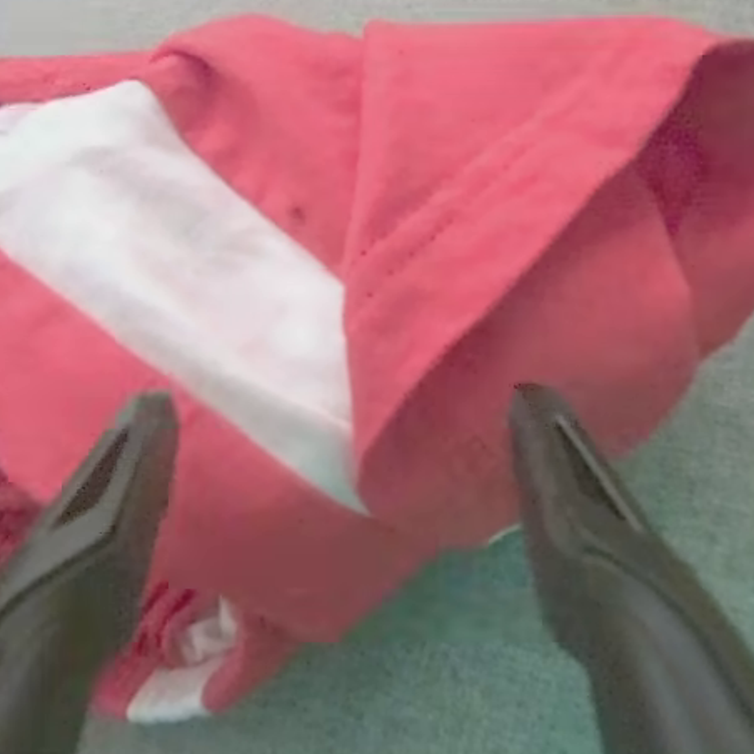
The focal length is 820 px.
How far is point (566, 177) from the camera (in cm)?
11.5
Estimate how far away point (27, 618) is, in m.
0.074
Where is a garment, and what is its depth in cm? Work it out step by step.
Position in the image: (324, 229)
Endpoints: (260, 17), (358, 618)
Span in pixels = √((358 - 260)² + (618 - 17)²) = 609 px
Real span ≈ 10.7 cm
Distance from the camera = focal length · real span / span in pixels = 820 · 10.7 / 609 = 14.4 cm
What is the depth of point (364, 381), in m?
0.113
